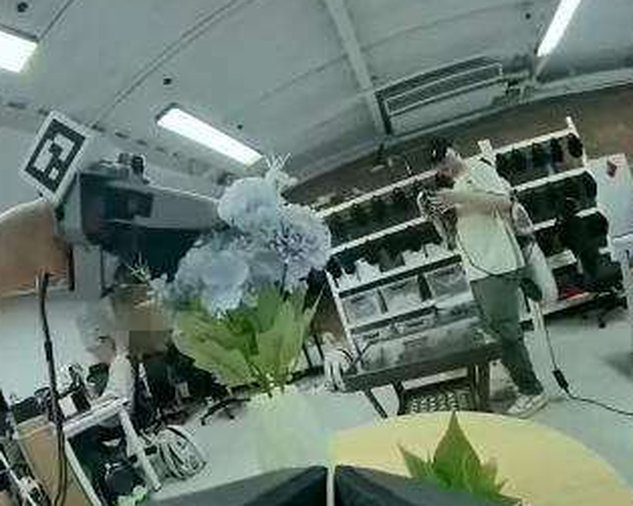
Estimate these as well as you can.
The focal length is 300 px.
Depth to the point at (x=509, y=103), please. 3.23 m
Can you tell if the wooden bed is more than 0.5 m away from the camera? not in the image
Camera distance of the pale vase? 0.23 m
